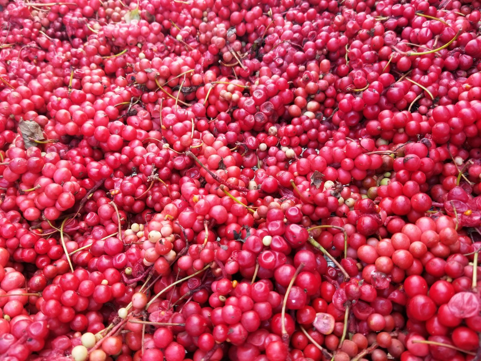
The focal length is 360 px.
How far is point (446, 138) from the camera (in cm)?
15.1
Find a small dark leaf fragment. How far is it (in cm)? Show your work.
Location: (30, 132)
Edges: (22, 119), (36, 146)
Span in the image = √((36 − 22)² + (146 − 119)²) = 30 px
Actual span ≈ 1.5 cm
Depth = focal length × actual span ÷ span in the image = 360 × 1.5 ÷ 30 = 18.0 cm
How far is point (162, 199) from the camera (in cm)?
16.3
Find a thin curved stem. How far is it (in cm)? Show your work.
Location: (285, 302)
Edges: (282, 339), (301, 262)
Span in the image = √((301 − 282)² + (339 − 262)²) = 79 px
Actual span ≈ 2.6 cm
Depth = focal length × actual span ÷ span in the image = 360 × 2.6 ÷ 79 = 11.8 cm
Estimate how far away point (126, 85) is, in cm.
20.7
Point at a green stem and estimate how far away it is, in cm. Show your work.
Location: (177, 283)
Edges: (145, 306), (211, 263)
Span in the image = √((211 − 145)² + (306 − 263)²) = 79 px
Actual span ≈ 2.9 cm
Depth = focal length × actual span ÷ span in the image = 360 × 2.9 ÷ 79 = 13.2 cm
